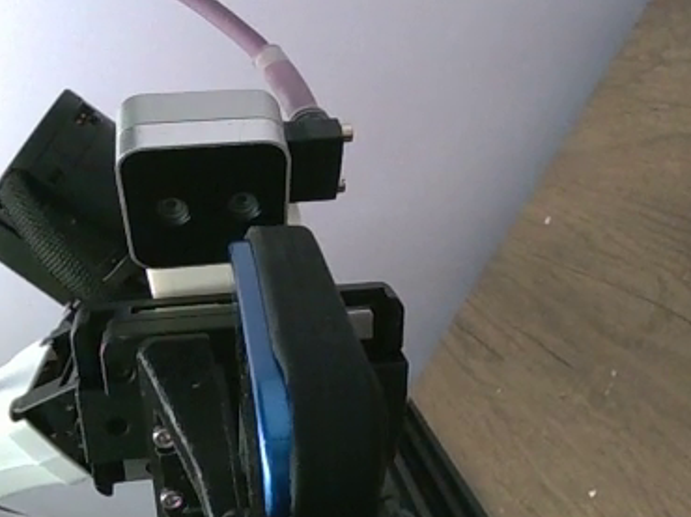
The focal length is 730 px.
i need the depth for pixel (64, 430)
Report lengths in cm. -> It's about 32.9 centimetres away.
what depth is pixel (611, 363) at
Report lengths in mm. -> Looks like 479 millimetres.
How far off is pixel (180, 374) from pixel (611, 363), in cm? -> approx 36.4 centimetres
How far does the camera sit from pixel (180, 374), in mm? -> 188 millimetres.
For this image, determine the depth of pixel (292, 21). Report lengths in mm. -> Looks like 666 millimetres.
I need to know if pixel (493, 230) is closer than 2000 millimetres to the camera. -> yes
